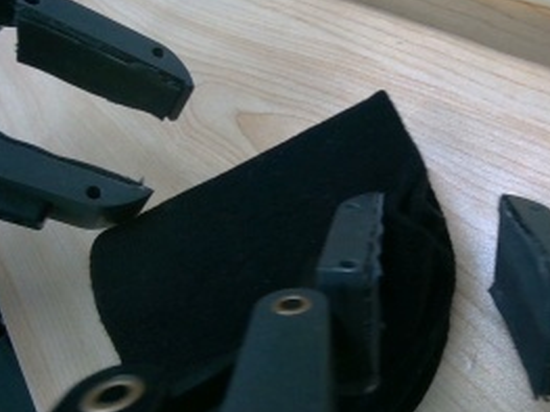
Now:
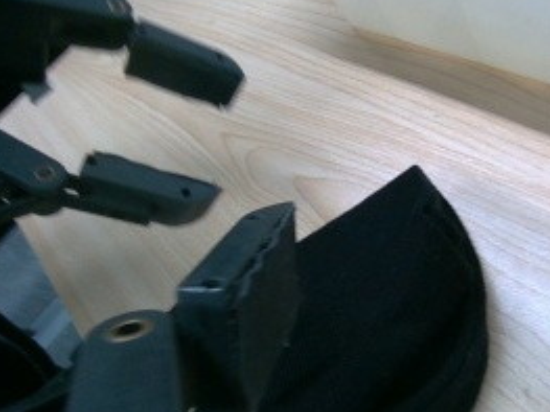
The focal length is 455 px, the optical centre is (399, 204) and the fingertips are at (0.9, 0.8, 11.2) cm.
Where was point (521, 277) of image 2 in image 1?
[479, 221]
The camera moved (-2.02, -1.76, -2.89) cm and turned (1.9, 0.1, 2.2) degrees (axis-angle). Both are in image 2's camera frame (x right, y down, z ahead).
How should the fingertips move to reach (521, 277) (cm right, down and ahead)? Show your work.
In image 1: (479, 221)
Lens distortion: small
With the camera's turn undone = (479, 221) rotated by (-1.9, -0.1, -2.2) degrees = (479, 233)
Disparity in y = 233 - 277 = -44 px
Pixels from centre = 233 - 204 = 29 px
Depth = (focal length × move down - pixels from centre × move ahead) / disparity = (455 × (-1.76) - 29 × (-2.89)) / (-44) = (-800.8 - (-83.81)) / (-44) = -716.99 / (-44) = 16.3 cm
Right of the camera = (x - centre x) × depth / focal length = (521 - 399) × 16.3 / 455 = 4.4 cm
Down from the camera = (y - centre y) × depth / focal length = (277 - 204) × 16.3 / 455 = 2.6 cm
From the fingertips = (right, down, depth) - fingertips = (4.4, 2.6, 16.3) - (0.9, 0.8, 11.2) = (3.5, 1.8, 5.1) cm
If I closed now, would that point be between the fingertips? no
